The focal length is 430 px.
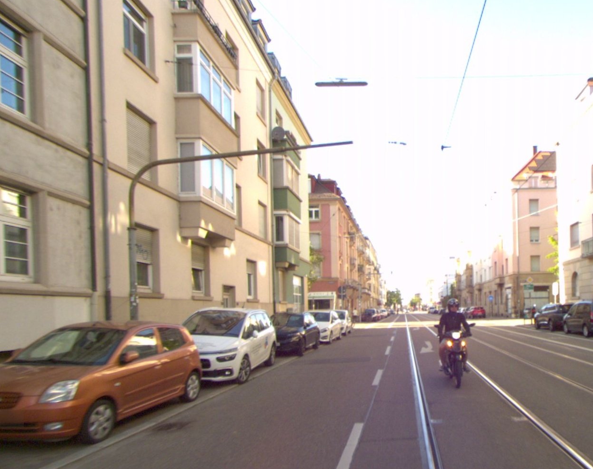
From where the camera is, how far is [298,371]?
1221 cm

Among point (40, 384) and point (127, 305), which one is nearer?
point (40, 384)

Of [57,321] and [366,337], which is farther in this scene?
[366,337]

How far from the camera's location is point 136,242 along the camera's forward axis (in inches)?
557

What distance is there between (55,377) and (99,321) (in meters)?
5.97

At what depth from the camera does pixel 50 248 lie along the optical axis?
11.0m

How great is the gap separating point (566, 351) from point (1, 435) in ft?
50.2

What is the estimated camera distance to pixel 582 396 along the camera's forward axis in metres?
6.55

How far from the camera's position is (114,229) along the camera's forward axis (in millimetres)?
13030

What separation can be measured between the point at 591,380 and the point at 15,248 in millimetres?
12533

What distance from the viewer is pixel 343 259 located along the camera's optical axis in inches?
2085

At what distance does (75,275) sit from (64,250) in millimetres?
600

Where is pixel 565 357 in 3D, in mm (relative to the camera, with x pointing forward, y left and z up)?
(11767, -8477, -3759)

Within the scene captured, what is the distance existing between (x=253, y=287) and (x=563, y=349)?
15.1 m

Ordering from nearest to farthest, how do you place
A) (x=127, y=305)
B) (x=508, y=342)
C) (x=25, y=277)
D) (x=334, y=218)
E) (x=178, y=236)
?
1. (x=25, y=277)
2. (x=127, y=305)
3. (x=178, y=236)
4. (x=508, y=342)
5. (x=334, y=218)

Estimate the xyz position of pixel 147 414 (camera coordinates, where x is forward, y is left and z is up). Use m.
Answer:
(6.96, 2.16, -2.76)

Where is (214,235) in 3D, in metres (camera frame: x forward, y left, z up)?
(17.02, 2.67, -0.15)

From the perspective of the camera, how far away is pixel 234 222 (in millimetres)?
18935

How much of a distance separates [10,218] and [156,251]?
4412 mm

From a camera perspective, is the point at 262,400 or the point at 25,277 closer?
the point at 262,400

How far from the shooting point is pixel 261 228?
82.5ft

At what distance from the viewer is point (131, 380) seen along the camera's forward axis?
6.64 m

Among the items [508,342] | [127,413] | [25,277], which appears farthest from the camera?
[508,342]
